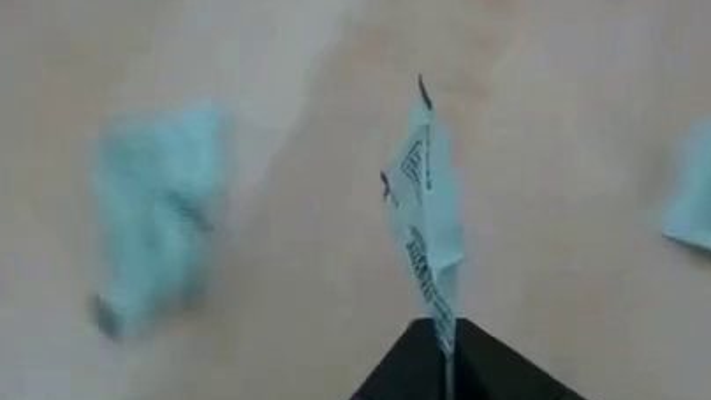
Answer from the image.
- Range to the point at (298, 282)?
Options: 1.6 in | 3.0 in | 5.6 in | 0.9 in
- 5.6 in
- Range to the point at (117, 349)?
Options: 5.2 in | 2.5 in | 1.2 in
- 5.2 in
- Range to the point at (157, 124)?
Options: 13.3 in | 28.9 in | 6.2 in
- 6.2 in
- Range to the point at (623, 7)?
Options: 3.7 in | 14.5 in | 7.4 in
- 7.4 in
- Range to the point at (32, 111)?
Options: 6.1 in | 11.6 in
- 6.1 in
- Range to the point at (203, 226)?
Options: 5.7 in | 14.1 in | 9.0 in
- 5.7 in
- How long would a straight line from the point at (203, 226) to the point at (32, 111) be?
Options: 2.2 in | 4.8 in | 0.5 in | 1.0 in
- 2.2 in
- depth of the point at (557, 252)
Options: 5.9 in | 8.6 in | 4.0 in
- 5.9 in
